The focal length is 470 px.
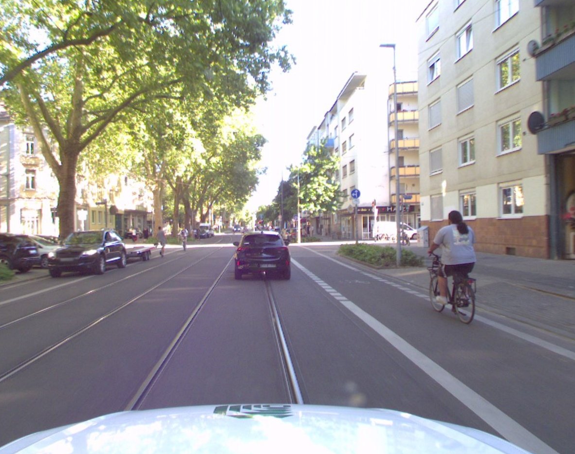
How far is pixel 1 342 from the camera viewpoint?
6263 millimetres

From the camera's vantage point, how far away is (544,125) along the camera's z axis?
1826 cm

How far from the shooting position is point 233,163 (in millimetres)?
62867

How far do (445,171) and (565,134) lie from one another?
11.1 meters

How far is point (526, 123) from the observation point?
1980cm

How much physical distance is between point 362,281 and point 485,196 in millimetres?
11573

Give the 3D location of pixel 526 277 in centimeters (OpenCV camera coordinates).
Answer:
(637, 135, 1345)

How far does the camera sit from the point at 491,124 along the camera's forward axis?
22.5m

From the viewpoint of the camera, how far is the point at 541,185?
18.9 meters

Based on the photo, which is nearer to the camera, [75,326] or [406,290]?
[75,326]

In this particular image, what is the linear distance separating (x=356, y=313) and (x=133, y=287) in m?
6.43

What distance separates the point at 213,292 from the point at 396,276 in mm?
7062

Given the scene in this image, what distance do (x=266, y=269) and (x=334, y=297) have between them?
122 inches

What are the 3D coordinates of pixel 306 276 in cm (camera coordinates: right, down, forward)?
(50, 158, 1546)

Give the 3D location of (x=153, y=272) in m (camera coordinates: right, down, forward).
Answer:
(-5.06, 1.65, 17.10)

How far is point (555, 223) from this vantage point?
18.1 meters

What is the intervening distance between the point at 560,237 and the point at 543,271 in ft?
13.8

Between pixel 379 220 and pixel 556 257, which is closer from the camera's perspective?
pixel 556 257

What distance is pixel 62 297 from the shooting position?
1072cm

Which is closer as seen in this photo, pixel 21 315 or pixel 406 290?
pixel 21 315

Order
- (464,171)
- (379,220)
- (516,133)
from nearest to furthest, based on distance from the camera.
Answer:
(516,133) < (464,171) < (379,220)

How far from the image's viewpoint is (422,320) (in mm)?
8214

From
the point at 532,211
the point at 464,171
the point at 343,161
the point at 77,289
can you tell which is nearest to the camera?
the point at 77,289
